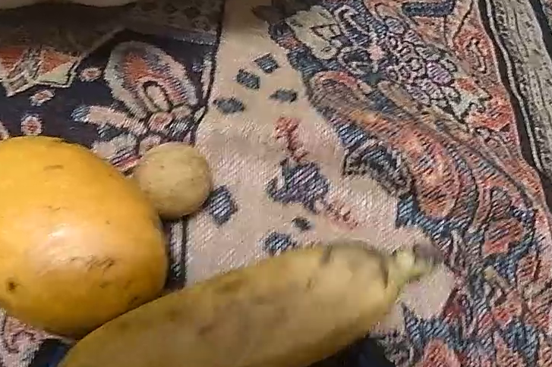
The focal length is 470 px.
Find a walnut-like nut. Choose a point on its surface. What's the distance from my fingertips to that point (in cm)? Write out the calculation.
Where the fingertips would meet: at (212, 348), depth ≈ 12.9 cm
Walnut-like nut: at (171, 180), depth ≈ 12.8 cm
Forward = object depth - fingertip depth = 12.8 - 12.9 = -0.1 cm
Right of the fingertips ≈ -1.1 cm
Down from the fingertips ≈ -4.7 cm
Total distance = sqrt(forward^2 + right^2 + down^2) = sqrt((-0.1)^2 + (-1.1)^2 + (-4.7)^2) = 4.8 cm
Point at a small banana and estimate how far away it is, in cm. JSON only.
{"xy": [223, 336], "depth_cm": 9.7}
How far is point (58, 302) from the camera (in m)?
0.101
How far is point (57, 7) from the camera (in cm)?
18.6
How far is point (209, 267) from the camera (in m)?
0.132
